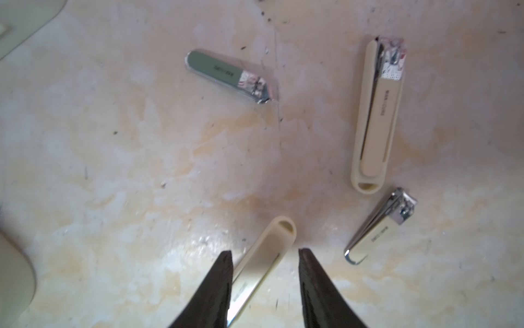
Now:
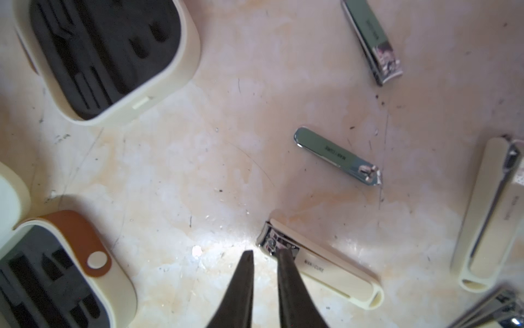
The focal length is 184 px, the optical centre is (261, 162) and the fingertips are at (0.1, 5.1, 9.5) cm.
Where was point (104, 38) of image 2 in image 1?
out of view
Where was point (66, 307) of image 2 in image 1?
out of view
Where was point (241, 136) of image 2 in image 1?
[130, 69]
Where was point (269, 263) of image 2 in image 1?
[179, 202]
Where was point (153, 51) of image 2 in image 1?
out of view
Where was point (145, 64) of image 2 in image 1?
out of view
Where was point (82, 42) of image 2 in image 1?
out of view
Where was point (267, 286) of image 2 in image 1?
[178, 229]
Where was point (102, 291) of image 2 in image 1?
out of view
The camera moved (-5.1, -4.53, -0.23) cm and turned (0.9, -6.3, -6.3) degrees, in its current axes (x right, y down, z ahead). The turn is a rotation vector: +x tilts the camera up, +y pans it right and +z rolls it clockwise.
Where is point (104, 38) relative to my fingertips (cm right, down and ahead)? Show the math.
Match in image 1: out of view, so can't triangulate
Depth by eye ≈ 12.7 cm
Right of the camera ≈ -11.0 cm
Down from the camera ≈ -8.0 cm
Offset = (right, down, depth) - fingertips = (-11.0, -8.0, 12.7) - (0.1, 5.1, 9.5) = (-11.1, -13.1, 3.2) cm
Between the fingers? no
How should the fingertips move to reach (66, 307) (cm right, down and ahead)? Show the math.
Match in image 1: out of view, so can't triangulate
Depth by eye ≈ 13.9 cm
Right of the camera ≈ -14.8 cm
Down from the camera ≈ 10.3 cm
Offset = (right, down, depth) - fingertips = (-14.8, 10.3, 13.9) - (0.1, 5.1, 9.5) = (-14.9, 5.2, 4.4) cm
Between the fingers? no
